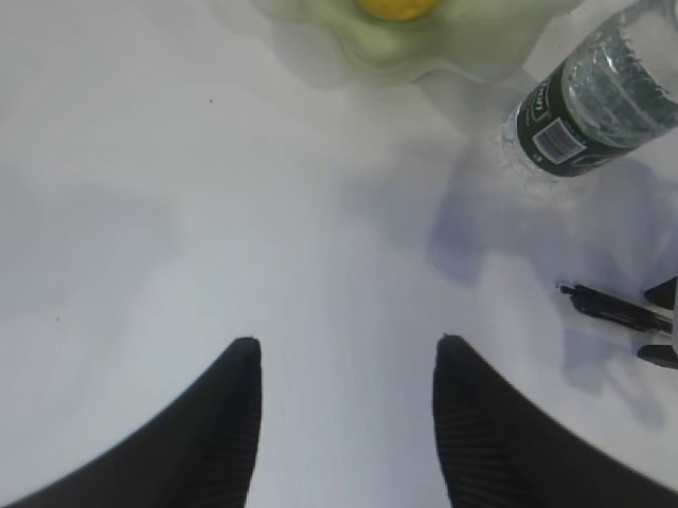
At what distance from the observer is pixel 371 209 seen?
1.079 ft

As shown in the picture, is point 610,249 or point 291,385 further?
point 610,249

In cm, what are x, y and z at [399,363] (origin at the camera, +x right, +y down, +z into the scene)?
(3.7, 7.6, 31.4)

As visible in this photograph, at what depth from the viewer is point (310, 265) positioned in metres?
0.320

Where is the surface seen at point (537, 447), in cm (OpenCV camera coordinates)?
(2.8, 3.0, 7.5)

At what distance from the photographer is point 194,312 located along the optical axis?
30.9cm

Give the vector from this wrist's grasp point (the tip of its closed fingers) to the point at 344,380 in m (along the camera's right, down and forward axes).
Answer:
(0.001, 0.054, 0.189)

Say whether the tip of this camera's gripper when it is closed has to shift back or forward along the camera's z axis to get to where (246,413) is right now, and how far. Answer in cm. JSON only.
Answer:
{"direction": "back", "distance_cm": 1.9}

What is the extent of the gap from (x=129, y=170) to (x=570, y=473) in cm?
30.6

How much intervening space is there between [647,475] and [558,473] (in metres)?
0.314

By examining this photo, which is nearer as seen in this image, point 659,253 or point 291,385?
point 291,385

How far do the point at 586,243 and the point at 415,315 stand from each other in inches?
4.76

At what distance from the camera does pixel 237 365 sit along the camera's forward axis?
0.102m

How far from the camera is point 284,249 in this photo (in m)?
0.320

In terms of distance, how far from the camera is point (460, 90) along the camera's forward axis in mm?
348

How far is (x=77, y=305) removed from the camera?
305mm

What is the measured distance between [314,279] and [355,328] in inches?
1.52

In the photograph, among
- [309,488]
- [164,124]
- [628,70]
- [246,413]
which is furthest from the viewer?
[164,124]

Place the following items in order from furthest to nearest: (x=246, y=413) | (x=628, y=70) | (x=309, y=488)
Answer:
1. (x=309, y=488)
2. (x=628, y=70)
3. (x=246, y=413)

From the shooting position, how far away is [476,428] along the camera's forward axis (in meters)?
0.089

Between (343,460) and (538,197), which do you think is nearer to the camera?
(343,460)

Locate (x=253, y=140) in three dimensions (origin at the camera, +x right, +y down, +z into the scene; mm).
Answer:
(-54, -61, 330)

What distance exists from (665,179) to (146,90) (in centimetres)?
34.2

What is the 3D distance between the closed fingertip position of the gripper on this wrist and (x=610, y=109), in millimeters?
193

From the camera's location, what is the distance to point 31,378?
0.296 m

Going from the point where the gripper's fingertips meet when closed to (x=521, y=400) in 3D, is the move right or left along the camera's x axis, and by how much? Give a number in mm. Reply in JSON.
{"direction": "right", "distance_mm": 29}

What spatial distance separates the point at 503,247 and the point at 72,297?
0.860 feet
